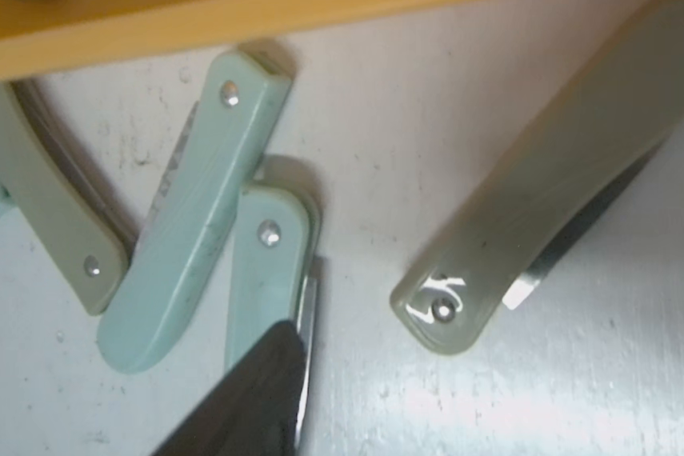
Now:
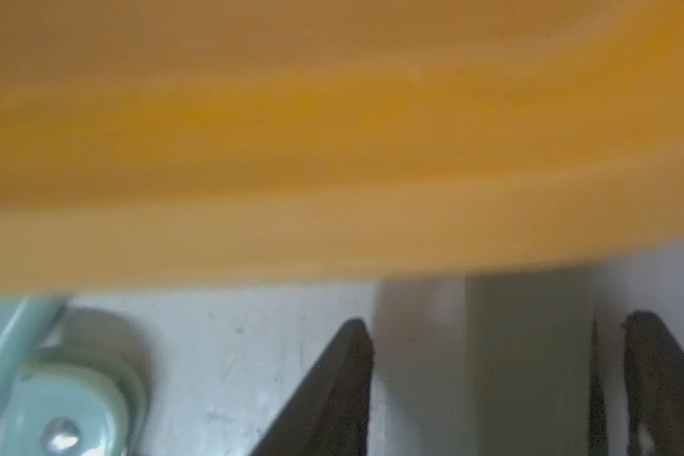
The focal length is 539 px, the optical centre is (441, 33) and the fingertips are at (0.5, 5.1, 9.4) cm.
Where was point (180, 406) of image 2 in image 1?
[341, 221]
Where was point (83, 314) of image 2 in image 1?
[275, 160]
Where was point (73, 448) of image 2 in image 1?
[277, 242]
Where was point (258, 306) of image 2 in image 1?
[387, 148]
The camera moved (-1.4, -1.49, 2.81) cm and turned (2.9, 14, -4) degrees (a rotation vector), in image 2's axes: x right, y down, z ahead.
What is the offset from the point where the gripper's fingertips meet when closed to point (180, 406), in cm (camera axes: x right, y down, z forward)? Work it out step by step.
In image 1: (341, 221)
Lens distortion: small
Without the rotation = (341, 221) rotated by (-2.9, -14, 4) degrees = (176, 257)
Disparity in y = 257 − 406 = -149 px
Pixels from centre = 257 − 33 = 224 px
Depth = (focal length × move down − pixels from centre × move ahead) / disparity = (539 × (-1.49) − 224 × 2.81) / (-149) = (-803.11 − 629.44) / (-149) = -1432.55 / (-149) = 9.6 cm
Right of the camera ≈ -4.7 cm
Down from the camera ≈ 6.2 cm
From the fingertips = (right, down, depth) − fingertips = (-4.7, 6.2, 9.6) − (0.5, 5.1, 9.4) = (-5.2, 1.1, 0.2) cm
Would closing now pinch that exact spot? no
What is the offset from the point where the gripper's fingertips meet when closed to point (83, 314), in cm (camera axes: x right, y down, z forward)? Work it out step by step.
In image 1: (275, 160)
Lens distortion: small
Without the rotation = (275, 160) rotated by (-2.9, -14, 4) degrees = (101, 188)
Disparity in y = 188 − 314 = -126 px
Pixels from centre = 188 − 33 = 155 px
Depth = (focal length × move down − pixels from centre × move ahead) / disparity = (539 × (-1.49) − 155 × 2.81) / (-126) = (-803.11 − 435.55) / (-126) = -1238.66 / (-126) = 9.8 cm
Right of the camera ≈ -6.6 cm
Down from the camera ≈ 4.8 cm
From the fingertips = (right, down, depth) − fingertips = (-6.6, 4.8, 9.8) − (0.5, 5.1, 9.4) = (-7.1, -0.3, 0.4) cm
Would closing now pinch that exact spot? no
